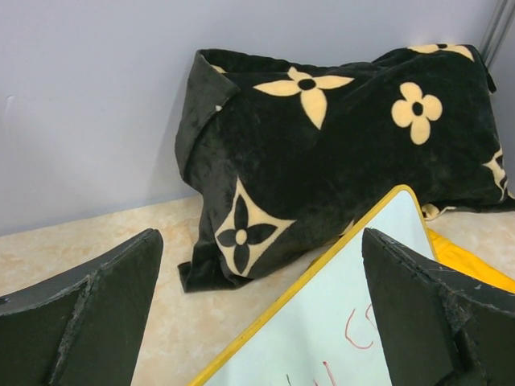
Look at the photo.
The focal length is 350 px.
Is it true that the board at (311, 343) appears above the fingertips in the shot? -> No.
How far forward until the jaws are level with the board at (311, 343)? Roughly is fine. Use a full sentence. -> Projected onto the approach axis, the distance from the fingertips to the board comes to 7 mm.
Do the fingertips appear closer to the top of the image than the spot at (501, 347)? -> Yes.
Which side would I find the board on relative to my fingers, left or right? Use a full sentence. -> From the hand's current position, the board is to the right.
